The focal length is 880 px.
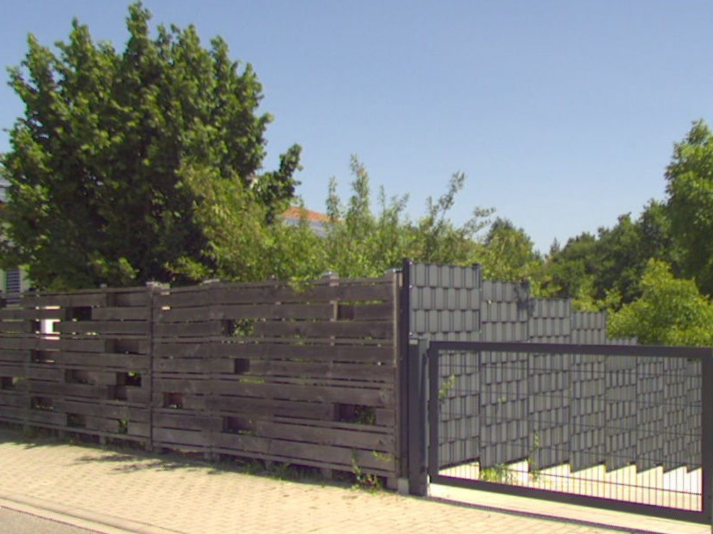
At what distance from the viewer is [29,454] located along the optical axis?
10385mm

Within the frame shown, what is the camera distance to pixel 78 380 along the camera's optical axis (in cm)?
1113

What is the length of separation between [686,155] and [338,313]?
1157 inches

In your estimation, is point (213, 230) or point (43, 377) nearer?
point (213, 230)

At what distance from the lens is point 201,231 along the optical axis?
10267mm

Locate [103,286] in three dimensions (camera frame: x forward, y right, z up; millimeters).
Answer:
(11549, -3288, -256)

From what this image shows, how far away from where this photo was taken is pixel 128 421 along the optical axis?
1005 cm

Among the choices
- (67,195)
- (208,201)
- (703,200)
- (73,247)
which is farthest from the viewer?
(703,200)

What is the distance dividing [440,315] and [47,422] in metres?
6.00

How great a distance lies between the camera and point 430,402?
7358 millimetres

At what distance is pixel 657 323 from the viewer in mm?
26433

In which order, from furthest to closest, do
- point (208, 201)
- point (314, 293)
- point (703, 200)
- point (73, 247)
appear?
point (703, 200)
point (73, 247)
point (208, 201)
point (314, 293)

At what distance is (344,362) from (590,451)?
3.90m

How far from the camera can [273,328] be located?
28.2 ft

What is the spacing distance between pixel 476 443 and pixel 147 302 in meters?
4.05

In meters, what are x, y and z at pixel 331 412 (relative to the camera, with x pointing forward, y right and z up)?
(7.99, -0.23, -1.30)

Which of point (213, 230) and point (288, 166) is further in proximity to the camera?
point (288, 166)

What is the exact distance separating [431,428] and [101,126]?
5.83 m

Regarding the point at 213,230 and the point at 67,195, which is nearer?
the point at 213,230

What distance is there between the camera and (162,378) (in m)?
9.73

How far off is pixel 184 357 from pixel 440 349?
10.9ft

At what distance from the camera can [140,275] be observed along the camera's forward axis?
1079 centimetres

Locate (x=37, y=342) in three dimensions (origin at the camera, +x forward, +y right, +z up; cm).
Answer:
(1146, -411, -96)
